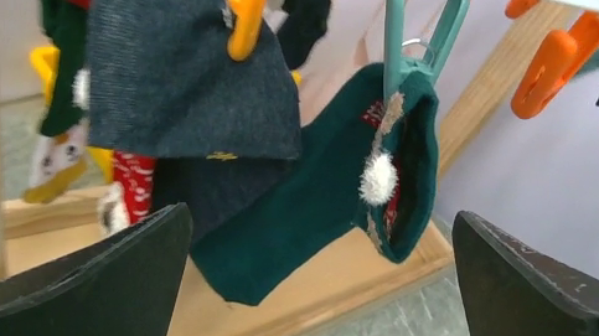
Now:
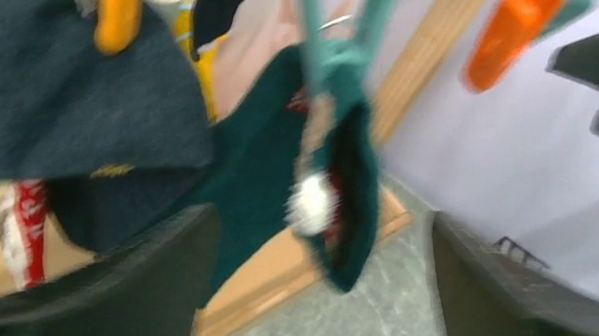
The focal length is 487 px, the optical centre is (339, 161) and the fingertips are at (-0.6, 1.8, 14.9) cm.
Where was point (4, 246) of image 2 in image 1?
[110, 230]
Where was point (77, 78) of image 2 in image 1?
[209, 78]
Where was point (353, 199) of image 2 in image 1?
[413, 185]
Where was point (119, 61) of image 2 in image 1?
[240, 68]
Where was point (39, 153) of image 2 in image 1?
[172, 135]
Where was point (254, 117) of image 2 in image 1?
[332, 125]
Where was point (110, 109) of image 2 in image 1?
[229, 105]
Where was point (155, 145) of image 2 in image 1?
[258, 138]
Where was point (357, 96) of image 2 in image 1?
[426, 90]
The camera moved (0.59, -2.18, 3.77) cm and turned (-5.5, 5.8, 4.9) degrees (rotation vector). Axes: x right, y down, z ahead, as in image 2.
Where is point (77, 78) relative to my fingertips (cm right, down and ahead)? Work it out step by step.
Same point in image 1: (209, 78)
Lens distortion: small
Without the rotation = (209, 78) rotated by (5.5, -5.8, -4.9) degrees = (142, 40)
Shift in x = 142 − 77 = 65 px
Pixels from centre = 142 − 339 = -197 px
Depth = (focal length × move right − pixels from centre × move ahead) ÷ shift = (487 × 0.59 − (-197) × 3.77) ÷ 65 = (287.33 − (-742.69)) ÷ 65 = 1030.02 ÷ 65 = 15.8 cm
Right of the camera = (x − centre x) × depth ÷ focal length = (77 − 339) × 15.8 ÷ 487 = -8.5 cm
Down from the camera = (y − centre y) × depth ÷ focal length = (78 − 161) × 15.8 ÷ 487 = -2.7 cm
From the fingertips = (right, down, depth) − fingertips = (-8.5, -2.7, 15.8) − (-0.6, 1.8, 14.9) = (-7.9, -4.5, 0.9) cm
Is that point where the fingertips would close? no
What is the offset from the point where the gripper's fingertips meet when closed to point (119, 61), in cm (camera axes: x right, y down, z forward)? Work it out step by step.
Same point in image 1: (240, 68)
Lens distortion: small
Without the rotation = (240, 68) rotated by (5.5, -5.8, -4.9) degrees = (174, 27)
Shift in x = 174 − 119 = 55 px
Pixels from centre = 174 − 339 = -165 px
Depth = (focal length × move right − pixels from centre × move ahead) ÷ shift = (487 × 0.59 − (-165) × 3.77) ÷ 55 = (287.33 − (-622.05)) ÷ 55 = 909.38 ÷ 55 = 16.5 cm
Right of the camera = (x − centre x) × depth ÷ focal length = (119 − 339) × 16.5 ÷ 487 = -7.5 cm
Down from the camera = (y − centre y) × depth ÷ focal length = (61 − 161) × 16.5 ÷ 487 = -3.4 cm
From the fingertips = (right, down, depth) − fingertips = (-7.5, -3.4, 16.5) − (-0.6, 1.8, 14.9) = (-6.9, -5.2, 1.6) cm
Is that point where the fingertips would close? no
